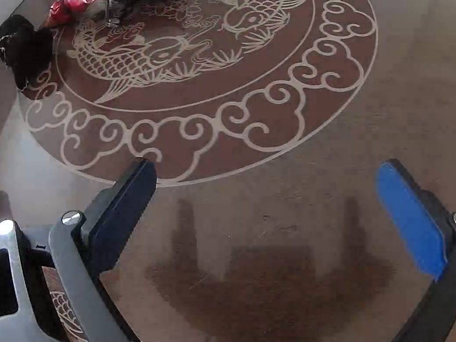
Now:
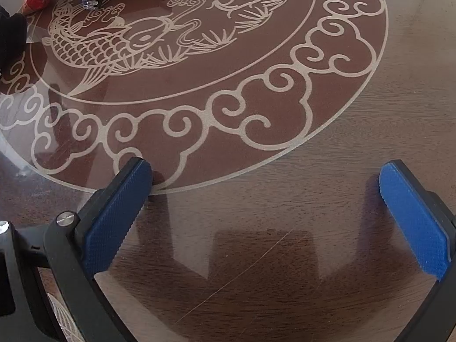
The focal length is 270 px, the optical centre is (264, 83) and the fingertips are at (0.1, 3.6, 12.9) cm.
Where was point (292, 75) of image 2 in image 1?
[289, 89]
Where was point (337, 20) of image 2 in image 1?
[331, 41]
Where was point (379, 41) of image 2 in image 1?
[367, 60]
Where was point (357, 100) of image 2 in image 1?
[343, 112]
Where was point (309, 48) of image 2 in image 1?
[304, 66]
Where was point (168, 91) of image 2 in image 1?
[184, 102]
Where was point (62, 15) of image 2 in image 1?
[85, 31]
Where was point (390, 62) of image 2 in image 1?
[377, 78]
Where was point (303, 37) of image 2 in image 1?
[300, 57]
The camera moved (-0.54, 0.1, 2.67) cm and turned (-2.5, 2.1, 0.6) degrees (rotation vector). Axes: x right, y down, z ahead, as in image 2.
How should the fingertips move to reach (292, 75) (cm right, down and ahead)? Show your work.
Same point in image 1: (289, 89)
Lens distortion: small
Corrected for the turn = (289, 89) rotated by (2.5, -2.1, -0.6) degrees = (279, 77)
Parallax in x = 279 - 292 = -13 px
Pixels from centre = 279 - 264 = 15 px
Depth = (focal length × move right - pixels from centre × move ahead) / parallax = (270 × (-0.54) - 15 × 2.67) / (-13) = (-145.8 - 40.05) / (-13) = -185.85 / (-13) = 14.3 cm
Right of the camera = (x - centre x) × depth / focal length = (292 - 264) × 14.3 / 270 = 1.5 cm
Down from the camera = (y - centre y) × depth / focal length = (75 - 83) × 14.3 / 270 = -0.4 cm
Offset = (right, down, depth) - fingertips = (1.5, -0.4, 14.3) - (0.1, 3.6, 12.9) = (1.4, -4.0, 1.4) cm
Between the fingers? no
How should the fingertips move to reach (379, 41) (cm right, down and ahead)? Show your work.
Same point in image 1: (367, 60)
Lens distortion: too large to triangulate
Depth ≈ 16.3 cm
Right of the camera ≈ 7.4 cm
Down from the camera ≈ -2.7 cm
Offset = (right, down, depth) - fingertips = (7.4, -2.7, 16.3) - (0.1, 3.6, 12.9) = (7.3, -6.3, 3.4) cm
Between the fingers? no
